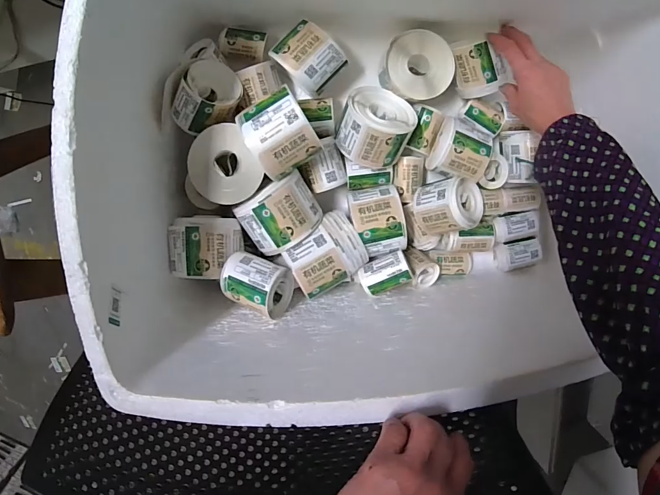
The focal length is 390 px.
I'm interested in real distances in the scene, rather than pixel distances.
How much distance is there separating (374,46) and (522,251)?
0.365 meters

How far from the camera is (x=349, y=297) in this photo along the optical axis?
1.654ft

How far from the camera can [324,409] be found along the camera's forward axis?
297mm

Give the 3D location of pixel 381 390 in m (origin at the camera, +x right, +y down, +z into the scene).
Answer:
(0.036, 0.117, 0.304)

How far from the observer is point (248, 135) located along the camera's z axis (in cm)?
39.5

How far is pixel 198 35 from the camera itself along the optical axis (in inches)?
17.84

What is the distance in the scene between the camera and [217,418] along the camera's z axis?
295mm

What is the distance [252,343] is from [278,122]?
0.223 m

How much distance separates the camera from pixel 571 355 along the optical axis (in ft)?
1.003

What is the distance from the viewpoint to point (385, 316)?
43.9 cm

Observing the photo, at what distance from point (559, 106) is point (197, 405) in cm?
46.7

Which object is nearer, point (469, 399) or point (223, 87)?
point (469, 399)

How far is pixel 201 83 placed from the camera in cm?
43.9

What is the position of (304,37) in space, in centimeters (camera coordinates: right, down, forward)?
(-4.0, -23.8, 41.0)

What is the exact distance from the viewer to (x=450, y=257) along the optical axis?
53.8 centimetres

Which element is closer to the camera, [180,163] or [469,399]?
[469,399]

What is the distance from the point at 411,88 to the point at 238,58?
0.234 m

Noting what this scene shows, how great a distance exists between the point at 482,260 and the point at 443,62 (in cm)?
31.2

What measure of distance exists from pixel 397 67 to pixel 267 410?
40.2 cm

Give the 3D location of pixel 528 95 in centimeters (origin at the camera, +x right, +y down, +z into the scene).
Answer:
(21.1, -16.3, 36.3)
